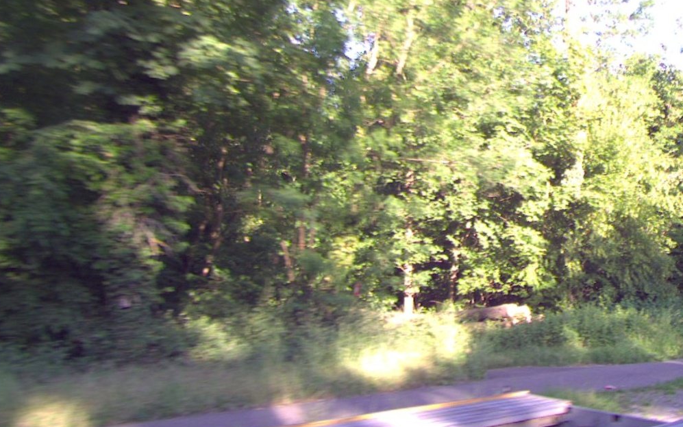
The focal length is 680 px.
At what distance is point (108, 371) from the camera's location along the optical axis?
920 centimetres

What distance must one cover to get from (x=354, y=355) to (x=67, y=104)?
680 centimetres

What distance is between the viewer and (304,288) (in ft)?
43.6

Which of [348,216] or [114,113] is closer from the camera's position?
[114,113]

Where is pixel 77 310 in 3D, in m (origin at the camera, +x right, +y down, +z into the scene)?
(-3.80, 1.41, 10.67)

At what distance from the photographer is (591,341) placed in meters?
14.0

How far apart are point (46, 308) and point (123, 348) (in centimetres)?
120

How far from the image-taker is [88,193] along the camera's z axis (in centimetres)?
1111

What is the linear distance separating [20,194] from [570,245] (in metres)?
14.0

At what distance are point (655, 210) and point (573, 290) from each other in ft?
15.8

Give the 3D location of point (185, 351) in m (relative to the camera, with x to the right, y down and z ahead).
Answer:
(-2.44, 2.12, 11.23)

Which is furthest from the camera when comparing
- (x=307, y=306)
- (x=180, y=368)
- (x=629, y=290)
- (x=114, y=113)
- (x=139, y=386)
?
(x=629, y=290)

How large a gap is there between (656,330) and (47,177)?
1241cm

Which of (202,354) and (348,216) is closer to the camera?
(202,354)

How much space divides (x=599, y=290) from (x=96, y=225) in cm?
1395

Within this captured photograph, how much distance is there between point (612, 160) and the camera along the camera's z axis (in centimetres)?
1974

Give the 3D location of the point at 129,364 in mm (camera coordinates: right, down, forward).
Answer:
(-2832, 1997, 9691)

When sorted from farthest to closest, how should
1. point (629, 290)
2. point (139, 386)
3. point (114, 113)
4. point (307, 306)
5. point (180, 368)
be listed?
point (629, 290) > point (307, 306) > point (114, 113) > point (180, 368) > point (139, 386)

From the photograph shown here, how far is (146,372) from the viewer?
9.49 metres

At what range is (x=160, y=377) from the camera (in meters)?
9.14

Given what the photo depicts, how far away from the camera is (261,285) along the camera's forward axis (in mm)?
18351

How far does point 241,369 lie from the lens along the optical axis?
31.2 ft
